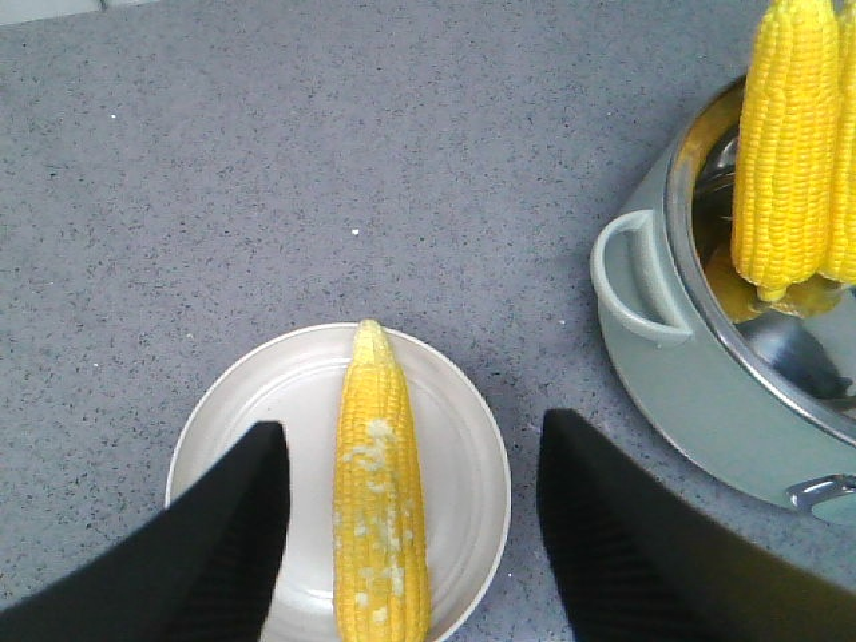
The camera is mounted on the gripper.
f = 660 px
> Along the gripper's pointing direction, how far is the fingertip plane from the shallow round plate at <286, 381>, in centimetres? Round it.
27 cm
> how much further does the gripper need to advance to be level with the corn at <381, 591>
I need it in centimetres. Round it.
15 cm
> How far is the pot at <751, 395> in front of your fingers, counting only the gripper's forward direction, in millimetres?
166 mm
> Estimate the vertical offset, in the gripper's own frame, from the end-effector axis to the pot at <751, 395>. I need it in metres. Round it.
Down by 0.08 m
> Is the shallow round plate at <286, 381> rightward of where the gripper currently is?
No
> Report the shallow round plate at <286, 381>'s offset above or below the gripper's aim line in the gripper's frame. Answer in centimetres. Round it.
Down by 13 cm
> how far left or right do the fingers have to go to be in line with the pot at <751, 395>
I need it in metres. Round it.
Right by 0.16 m
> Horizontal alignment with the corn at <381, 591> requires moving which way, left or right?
Left
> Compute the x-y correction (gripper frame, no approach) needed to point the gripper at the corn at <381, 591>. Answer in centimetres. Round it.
Left by 1 cm; down by 19 cm
